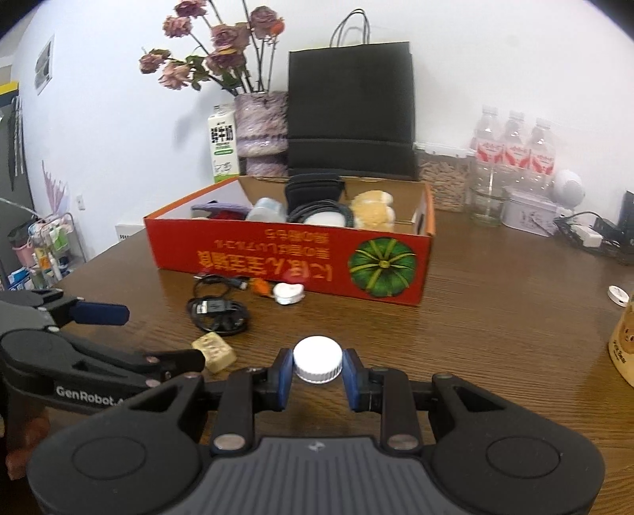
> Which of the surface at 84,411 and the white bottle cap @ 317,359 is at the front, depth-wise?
the surface at 84,411
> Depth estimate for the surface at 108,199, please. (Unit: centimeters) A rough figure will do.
roughly 108 cm
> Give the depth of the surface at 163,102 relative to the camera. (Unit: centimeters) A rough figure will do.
roughly 73 cm
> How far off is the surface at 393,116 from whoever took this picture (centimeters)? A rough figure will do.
roughly 46 cm
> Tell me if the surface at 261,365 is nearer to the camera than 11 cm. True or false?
false
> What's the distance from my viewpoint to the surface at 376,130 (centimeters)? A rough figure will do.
roughly 49 cm
